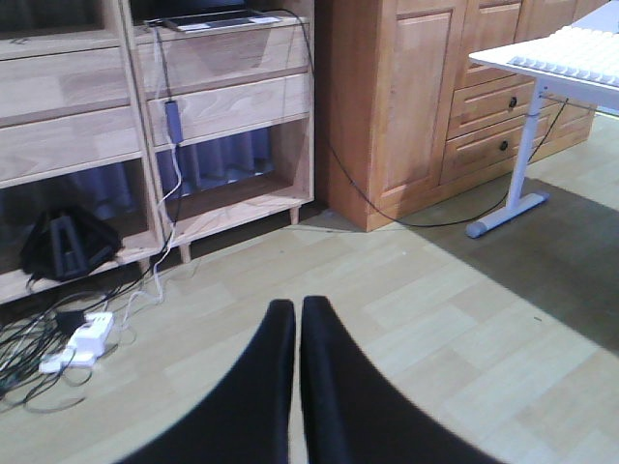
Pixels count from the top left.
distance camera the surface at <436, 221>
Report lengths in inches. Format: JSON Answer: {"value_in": 74.8}
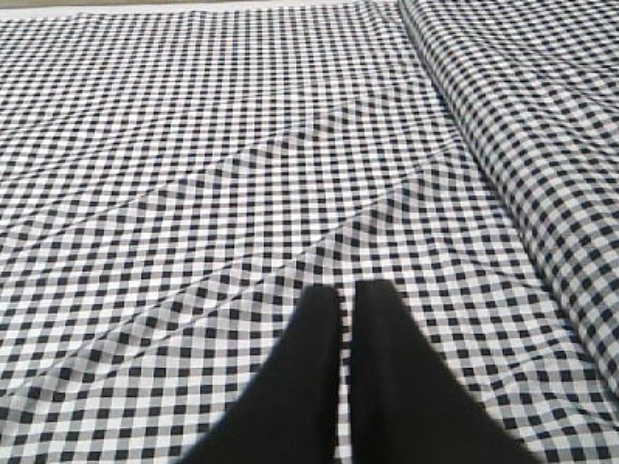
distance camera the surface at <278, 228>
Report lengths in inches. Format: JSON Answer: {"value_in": 34.2}
